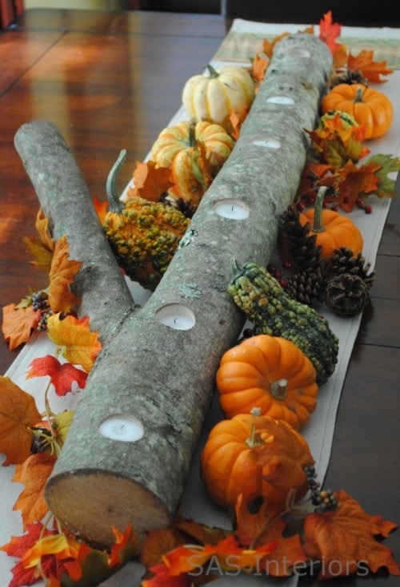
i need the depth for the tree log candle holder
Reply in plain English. About 112.0 centimeters from the camera.
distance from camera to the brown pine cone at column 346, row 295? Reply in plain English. Maybe 127.5 centimeters.
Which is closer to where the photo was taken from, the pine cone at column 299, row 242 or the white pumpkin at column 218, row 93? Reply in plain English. The pine cone is closer to the camera.
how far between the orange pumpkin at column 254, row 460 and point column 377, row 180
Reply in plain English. Somewhere around 53.4 centimeters.
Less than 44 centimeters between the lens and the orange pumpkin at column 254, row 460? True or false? False.
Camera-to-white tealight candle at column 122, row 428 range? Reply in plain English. Estimated at 104.5 centimeters.
